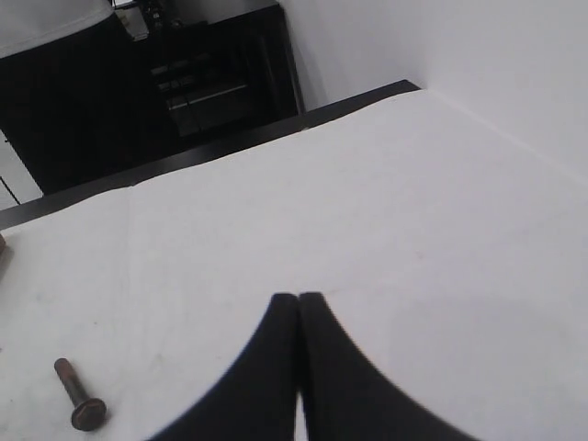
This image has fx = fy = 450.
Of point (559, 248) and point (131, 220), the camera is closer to point (559, 248).
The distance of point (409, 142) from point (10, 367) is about 40.7 centimeters.
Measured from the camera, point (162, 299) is 35.6 centimeters away.
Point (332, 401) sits 7.0 centimeters from the camera.
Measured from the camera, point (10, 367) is 32.6 centimeters away.
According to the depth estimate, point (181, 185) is 49.8 centimeters from the camera.
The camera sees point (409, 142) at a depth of 48.5 centimeters.
